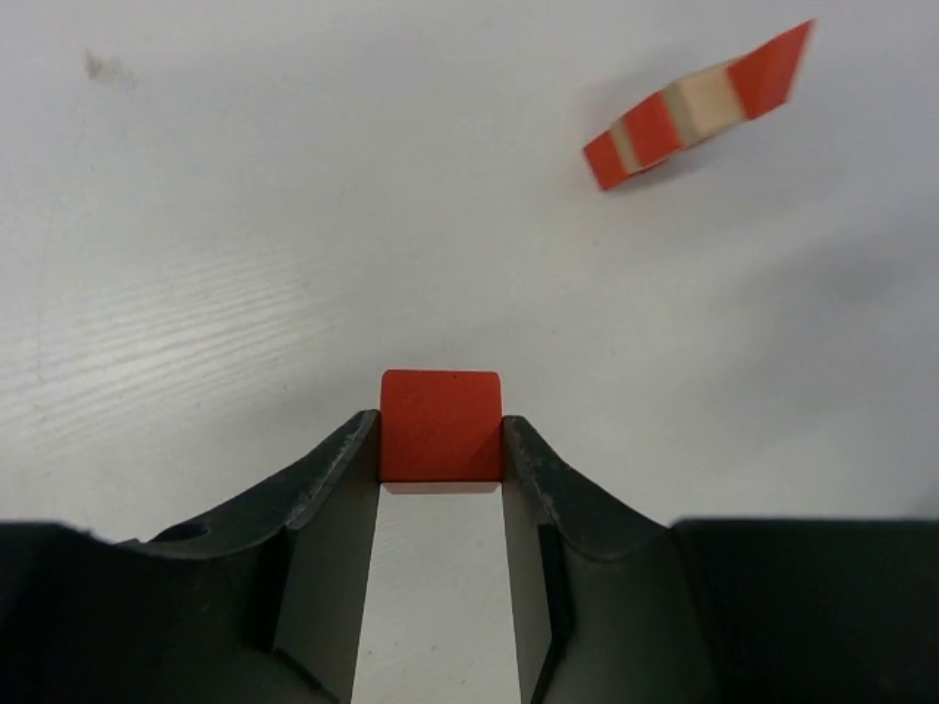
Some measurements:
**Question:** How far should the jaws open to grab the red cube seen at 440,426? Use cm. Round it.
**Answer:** 3

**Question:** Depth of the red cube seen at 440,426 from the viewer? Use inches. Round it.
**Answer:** 5

